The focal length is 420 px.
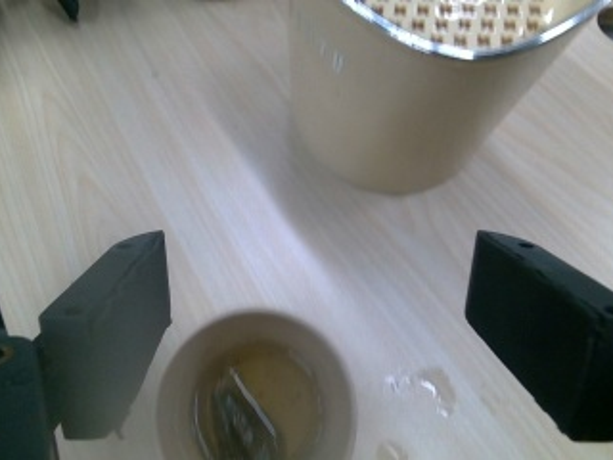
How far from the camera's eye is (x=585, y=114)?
1.057 ft

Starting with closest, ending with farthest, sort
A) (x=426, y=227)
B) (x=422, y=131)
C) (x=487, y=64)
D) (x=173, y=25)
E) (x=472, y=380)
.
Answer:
(x=487, y=64) < (x=422, y=131) < (x=472, y=380) < (x=426, y=227) < (x=173, y=25)

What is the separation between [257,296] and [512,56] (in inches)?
6.81

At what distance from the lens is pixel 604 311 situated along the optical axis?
6.8cm

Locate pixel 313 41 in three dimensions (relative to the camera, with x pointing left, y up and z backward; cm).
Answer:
(-0.3, 9.3, -20.6)

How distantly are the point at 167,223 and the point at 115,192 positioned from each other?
4.3cm

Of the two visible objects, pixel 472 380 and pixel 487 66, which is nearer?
pixel 487 66

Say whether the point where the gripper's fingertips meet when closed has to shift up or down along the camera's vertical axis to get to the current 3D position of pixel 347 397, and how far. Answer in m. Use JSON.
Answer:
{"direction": "down", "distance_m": 0.056}

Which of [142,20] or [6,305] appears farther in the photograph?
[142,20]

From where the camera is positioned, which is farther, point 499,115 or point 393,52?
point 499,115

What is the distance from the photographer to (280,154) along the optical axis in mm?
289

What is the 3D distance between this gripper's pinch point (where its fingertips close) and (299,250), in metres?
0.15

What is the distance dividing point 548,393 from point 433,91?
138 millimetres

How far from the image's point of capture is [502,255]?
0.09m

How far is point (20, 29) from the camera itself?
12.67 inches

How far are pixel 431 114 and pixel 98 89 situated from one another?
0.798 ft

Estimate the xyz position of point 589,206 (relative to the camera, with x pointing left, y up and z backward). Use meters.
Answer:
(-0.188, 0.016, -0.289)

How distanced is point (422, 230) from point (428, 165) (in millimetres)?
44

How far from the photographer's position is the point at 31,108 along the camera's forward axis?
29.1cm

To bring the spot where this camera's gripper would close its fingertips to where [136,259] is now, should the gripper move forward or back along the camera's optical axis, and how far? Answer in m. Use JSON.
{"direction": "back", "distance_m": 0.031}

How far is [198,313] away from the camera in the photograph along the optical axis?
240 mm

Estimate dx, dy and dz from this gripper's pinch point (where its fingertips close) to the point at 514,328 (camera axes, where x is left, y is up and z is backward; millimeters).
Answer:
(-40, -14, 26)

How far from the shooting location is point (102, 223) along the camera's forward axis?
258 millimetres

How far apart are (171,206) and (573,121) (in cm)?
29.7

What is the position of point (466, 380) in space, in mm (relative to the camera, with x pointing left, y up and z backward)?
(-89, -84, -237)

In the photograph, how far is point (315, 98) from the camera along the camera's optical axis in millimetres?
240

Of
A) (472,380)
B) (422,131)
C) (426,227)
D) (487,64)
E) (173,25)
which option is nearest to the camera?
(487,64)
